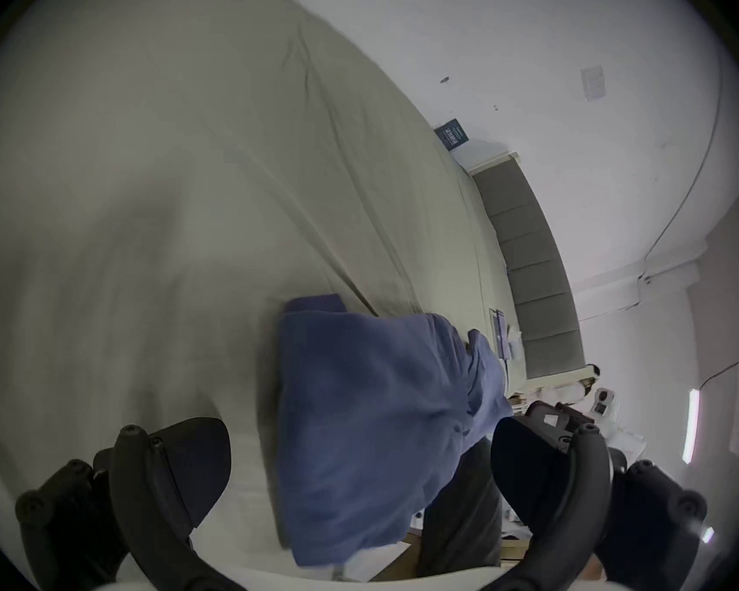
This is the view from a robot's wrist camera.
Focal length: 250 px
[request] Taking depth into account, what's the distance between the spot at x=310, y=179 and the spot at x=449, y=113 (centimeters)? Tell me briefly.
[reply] The real-world distance between the spot at x=310, y=179 and the spot at x=449, y=113 is approximately 125.8 centimeters.
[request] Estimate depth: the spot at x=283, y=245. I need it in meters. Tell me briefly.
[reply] The spot at x=283, y=245 is at a depth of 0.131 meters.
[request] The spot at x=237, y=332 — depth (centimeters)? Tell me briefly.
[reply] The spot at x=237, y=332 has a depth from the camera of 10.0 centimeters.
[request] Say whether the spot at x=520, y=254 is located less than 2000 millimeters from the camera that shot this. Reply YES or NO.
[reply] YES.
